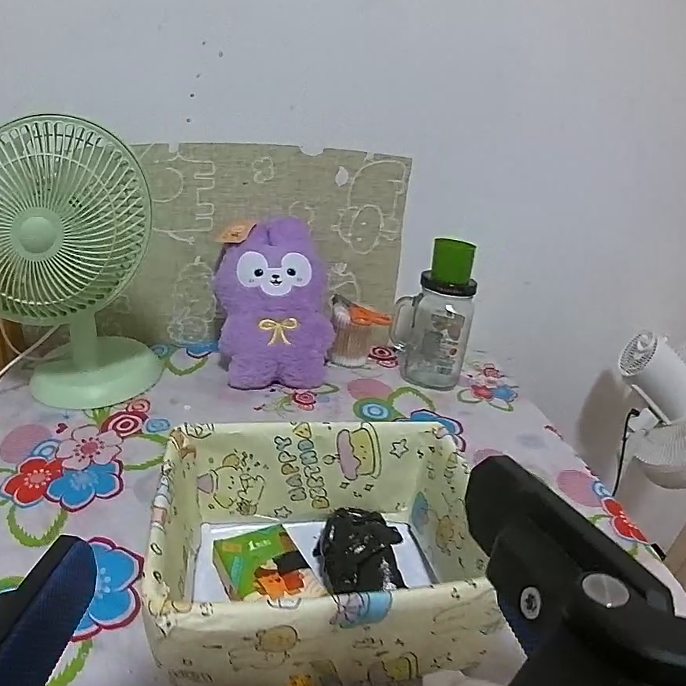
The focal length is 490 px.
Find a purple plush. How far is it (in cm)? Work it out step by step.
Pixel: (269, 279)
Edge pixels: (224, 308), (323, 300)
Apparent size = sqrt((323 - 224)^2 + (308 - 300)^2) = 99 px
Physical size: about 12.0 cm
Depth = focal length * physical size / apparent size = 490 * 12.0 / 99 = 59.4 cm
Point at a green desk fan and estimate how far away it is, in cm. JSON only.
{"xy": [46, 208], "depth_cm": 36.6}
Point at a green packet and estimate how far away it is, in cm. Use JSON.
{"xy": [260, 564], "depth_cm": 30.0}
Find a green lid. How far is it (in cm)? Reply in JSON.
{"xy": [452, 255], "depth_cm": 53.0}
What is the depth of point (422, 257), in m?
0.667
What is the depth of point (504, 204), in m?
0.634
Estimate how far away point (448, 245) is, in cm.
53.0
